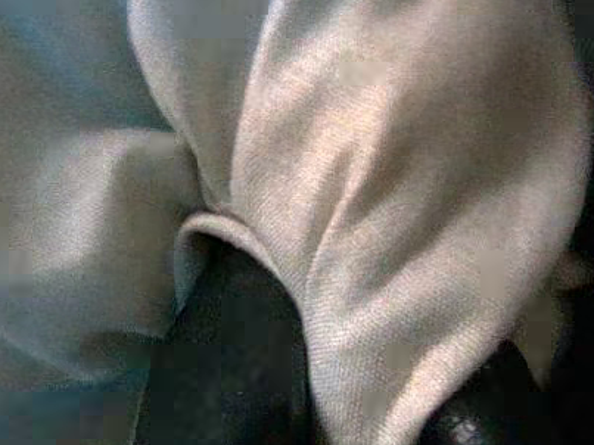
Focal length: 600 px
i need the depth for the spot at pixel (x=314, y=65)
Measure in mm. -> 62 mm
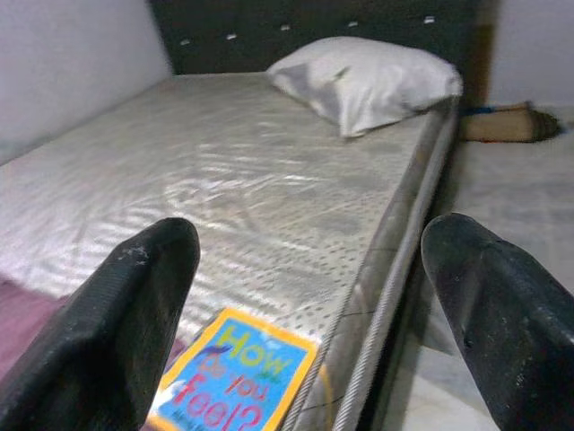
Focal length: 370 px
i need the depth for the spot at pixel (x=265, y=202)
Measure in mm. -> 791 mm
